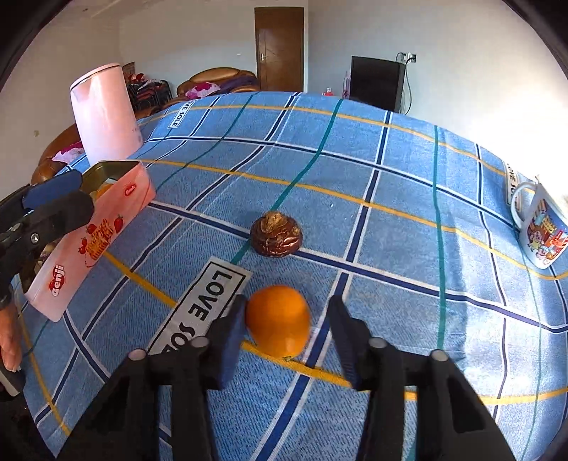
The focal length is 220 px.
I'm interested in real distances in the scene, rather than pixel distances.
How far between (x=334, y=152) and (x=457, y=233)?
0.579ft

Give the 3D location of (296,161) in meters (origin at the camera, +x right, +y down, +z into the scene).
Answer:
(0.012, -0.101, 0.253)

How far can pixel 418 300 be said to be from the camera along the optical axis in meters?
0.13

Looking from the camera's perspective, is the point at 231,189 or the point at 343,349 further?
the point at 231,189

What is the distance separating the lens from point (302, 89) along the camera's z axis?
3.52m

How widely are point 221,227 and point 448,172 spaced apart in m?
0.28

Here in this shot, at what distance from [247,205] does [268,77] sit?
14.276 feet

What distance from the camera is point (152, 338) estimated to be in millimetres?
115

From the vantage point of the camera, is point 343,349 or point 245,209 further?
point 245,209

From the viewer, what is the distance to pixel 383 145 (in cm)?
24.7

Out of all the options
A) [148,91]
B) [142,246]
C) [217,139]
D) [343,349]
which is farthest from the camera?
[148,91]

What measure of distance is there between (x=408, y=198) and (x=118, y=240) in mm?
307

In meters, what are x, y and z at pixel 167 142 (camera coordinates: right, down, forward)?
(-0.224, -0.192, 0.332)

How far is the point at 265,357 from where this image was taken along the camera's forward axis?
11.2 cm

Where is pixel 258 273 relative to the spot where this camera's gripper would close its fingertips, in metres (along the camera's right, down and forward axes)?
(-0.021, -0.016, 0.021)

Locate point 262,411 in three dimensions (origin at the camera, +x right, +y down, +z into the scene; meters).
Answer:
(-0.013, 0.089, 0.091)

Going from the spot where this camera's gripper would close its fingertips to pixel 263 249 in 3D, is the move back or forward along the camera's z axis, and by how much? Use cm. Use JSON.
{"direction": "forward", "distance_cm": 2.4}

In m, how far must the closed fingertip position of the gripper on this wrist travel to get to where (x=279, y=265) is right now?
0.04

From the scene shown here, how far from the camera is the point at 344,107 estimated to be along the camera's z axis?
0.894ft

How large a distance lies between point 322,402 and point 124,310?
149 mm

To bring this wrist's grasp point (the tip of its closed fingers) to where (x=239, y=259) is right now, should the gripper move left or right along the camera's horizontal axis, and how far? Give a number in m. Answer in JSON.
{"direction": "left", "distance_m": 0.036}

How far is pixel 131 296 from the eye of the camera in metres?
0.13

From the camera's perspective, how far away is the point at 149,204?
212 mm

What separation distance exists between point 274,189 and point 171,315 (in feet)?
0.49

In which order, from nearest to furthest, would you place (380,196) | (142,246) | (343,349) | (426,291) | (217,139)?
(343,349) < (426,291) < (142,246) < (380,196) < (217,139)

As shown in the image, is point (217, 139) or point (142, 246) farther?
point (217, 139)

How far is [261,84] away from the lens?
130.13 inches
